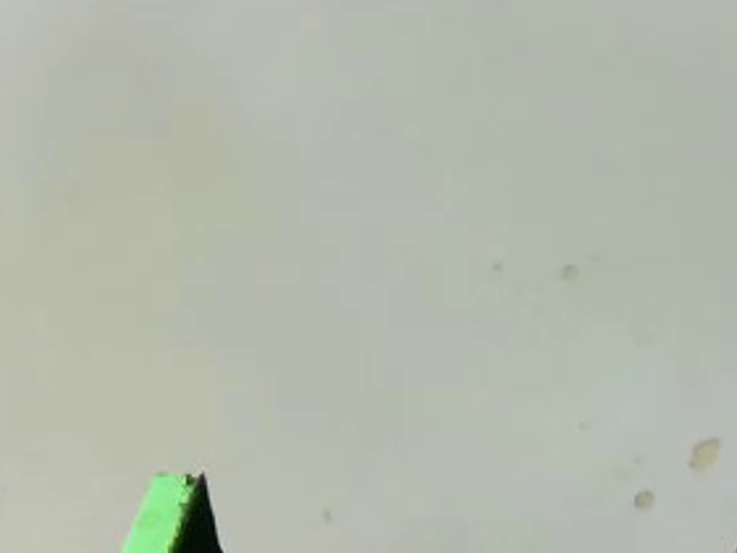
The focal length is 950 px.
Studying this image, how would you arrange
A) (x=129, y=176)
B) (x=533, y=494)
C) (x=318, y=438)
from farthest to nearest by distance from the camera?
(x=129, y=176)
(x=318, y=438)
(x=533, y=494)

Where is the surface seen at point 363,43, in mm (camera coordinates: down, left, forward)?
(-101, 3, 407)

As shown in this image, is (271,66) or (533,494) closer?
(533,494)

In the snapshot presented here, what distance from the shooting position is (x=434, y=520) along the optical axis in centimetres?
30.3

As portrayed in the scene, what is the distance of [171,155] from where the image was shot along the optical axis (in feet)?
1.42

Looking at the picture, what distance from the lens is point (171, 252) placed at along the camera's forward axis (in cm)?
40.5

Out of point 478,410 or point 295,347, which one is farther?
point 295,347

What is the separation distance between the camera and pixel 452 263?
0.34 metres

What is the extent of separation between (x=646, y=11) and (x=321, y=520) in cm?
22.5

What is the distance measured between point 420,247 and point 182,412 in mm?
114

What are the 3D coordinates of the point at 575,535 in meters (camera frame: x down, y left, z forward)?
(0.080, -0.063, 0.280)

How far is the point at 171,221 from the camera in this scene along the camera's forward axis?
16.26 inches

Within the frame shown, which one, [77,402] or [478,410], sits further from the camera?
[77,402]

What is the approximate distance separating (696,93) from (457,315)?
11.8 cm

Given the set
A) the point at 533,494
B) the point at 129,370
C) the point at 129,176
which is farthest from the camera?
the point at 129,176

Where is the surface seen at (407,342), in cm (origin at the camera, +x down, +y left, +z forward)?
(2.3, -1.4, 33.5)

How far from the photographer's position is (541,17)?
0.37 meters

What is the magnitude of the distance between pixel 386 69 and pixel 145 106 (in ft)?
0.43

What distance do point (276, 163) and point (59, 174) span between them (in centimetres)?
13.5

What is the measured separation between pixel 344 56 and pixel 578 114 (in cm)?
11.5

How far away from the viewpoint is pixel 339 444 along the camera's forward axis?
33.0cm

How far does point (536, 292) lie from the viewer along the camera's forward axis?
321 mm

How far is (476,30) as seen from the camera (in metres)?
0.38
